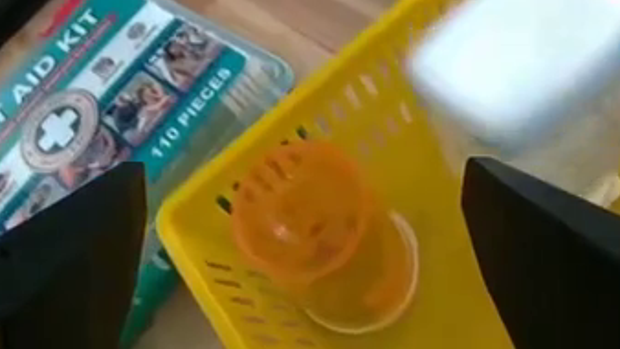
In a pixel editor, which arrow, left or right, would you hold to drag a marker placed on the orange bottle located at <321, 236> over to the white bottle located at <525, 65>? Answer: right
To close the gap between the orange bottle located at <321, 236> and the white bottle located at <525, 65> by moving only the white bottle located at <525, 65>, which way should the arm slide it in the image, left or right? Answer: left
